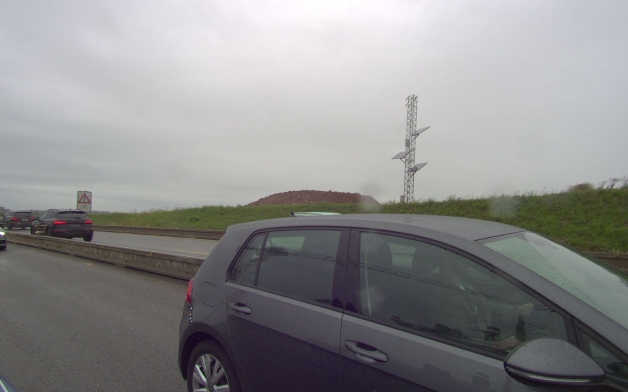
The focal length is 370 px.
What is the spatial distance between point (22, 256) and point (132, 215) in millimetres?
36724

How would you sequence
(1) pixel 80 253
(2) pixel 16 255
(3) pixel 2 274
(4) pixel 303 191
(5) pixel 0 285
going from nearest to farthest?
(5) pixel 0 285 → (3) pixel 2 274 → (1) pixel 80 253 → (2) pixel 16 255 → (4) pixel 303 191

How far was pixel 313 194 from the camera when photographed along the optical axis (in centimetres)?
4286

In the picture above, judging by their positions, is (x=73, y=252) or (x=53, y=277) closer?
(x=53, y=277)

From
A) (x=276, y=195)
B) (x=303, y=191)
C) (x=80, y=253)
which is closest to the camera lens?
(x=80, y=253)

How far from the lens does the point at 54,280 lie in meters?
7.75

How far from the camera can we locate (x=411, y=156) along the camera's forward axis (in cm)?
3418

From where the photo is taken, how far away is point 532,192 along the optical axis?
19.0 meters

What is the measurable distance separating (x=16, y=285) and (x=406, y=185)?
30916 millimetres

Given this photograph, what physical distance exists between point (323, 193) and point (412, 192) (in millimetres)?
12151

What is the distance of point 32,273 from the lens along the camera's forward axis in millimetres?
8737

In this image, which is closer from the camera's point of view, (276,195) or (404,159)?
(404,159)

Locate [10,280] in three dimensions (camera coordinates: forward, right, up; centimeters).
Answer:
(790, -669, -181)

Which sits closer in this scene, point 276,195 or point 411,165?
point 411,165

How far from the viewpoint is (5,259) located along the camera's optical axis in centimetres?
1147

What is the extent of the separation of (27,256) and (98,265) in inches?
169

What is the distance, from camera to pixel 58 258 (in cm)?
1195

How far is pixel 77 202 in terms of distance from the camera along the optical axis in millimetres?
35537

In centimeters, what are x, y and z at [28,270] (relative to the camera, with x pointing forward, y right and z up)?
(920, -730, -186)

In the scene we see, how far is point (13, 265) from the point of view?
1009 centimetres

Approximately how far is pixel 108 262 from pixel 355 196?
36147 millimetres

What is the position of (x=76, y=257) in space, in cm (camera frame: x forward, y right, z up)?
(1217, -801, -200)

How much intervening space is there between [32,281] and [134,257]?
220 cm
